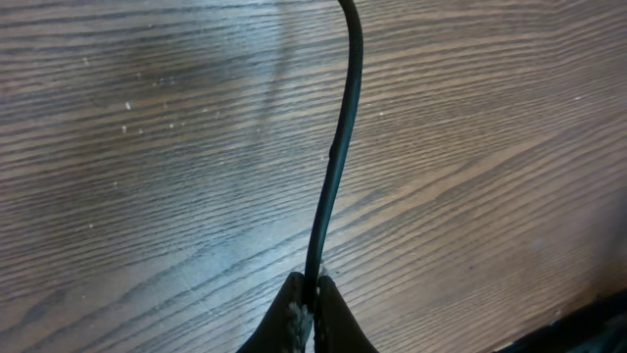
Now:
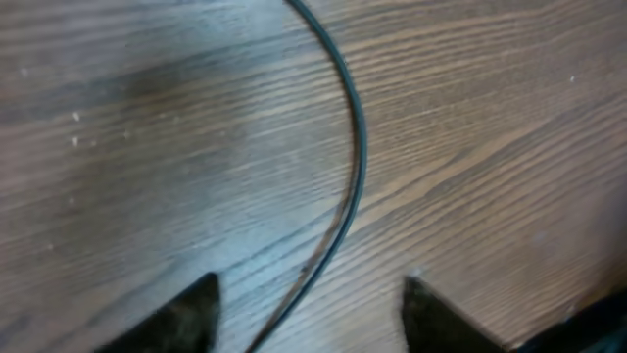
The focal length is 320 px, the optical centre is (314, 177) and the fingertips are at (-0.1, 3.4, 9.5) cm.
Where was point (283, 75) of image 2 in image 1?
[317, 80]
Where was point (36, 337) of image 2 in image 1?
[71, 311]
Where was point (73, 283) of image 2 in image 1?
[109, 261]
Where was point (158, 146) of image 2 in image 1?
[197, 138]
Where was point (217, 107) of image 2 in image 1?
[256, 105]
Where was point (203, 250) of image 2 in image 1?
[230, 238]
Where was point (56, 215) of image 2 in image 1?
[99, 196]
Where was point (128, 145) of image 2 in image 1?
[171, 136]
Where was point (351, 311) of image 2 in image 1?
[360, 303]
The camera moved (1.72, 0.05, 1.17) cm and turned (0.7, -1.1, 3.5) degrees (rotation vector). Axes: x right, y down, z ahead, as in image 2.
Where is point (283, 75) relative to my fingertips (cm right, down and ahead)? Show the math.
Same point in image 1: (317, 80)
Lens distortion: small
Without the rotation = (317, 80) rotated by (-0.7, 1.1, -3.5) degrees = (317, 84)
Parallax in x = 317 - 283 = 34 px
Pixels from centre = 317 - 314 = 3 px
Depth = (focal length * move right - pixels from centre * move ahead) / parallax = (320 * 1.72 - 3 * 1.17) / 34 = (550.4 - 3.51) / 34 = 546.89 / 34 = 16.1 cm
Right of the camera = (x - centre x) * depth / focal length = (283 - 314) * 16.1 / 320 = -1.6 cm
Down from the camera = (y - centre y) * depth / focal length = (75 - 177) * 16.1 / 320 = -5.1 cm
Offset = (right, down, depth) - fingertips = (-1.6, -5.1, 16.1) - (-0.1, 3.4, 9.5) = (-1.5, -8.5, 6.6) cm
Would the fingertips close on that exact spot? no
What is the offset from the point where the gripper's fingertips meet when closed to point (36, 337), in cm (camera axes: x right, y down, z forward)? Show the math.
Same point in image 1: (71, 311)
Lens distortion: small
Without the rotation = (71, 311) rotated by (-0.7, 1.1, -3.5) degrees = (88, 328)
Parallax in x = 88 - 36 = 52 px
Pixels from centre = 88 - 314 = -226 px
Depth = (focal length * move right - pixels from centre * move ahead) / parallax = (320 * 1.72 - (-226) * 1.17) / 52 = (550.4 - (-264.42)) / 52 = 814.82 / 52 = 15.7 cm
Right of the camera ~ -13.8 cm
Down from the camera ~ 8.0 cm
Offset = (right, down, depth) - fingertips = (-13.8, 8.0, 15.7) - (-0.1, 3.4, 9.5) = (-13.7, 4.6, 6.2) cm
Would the fingertips close on that exact spot? no
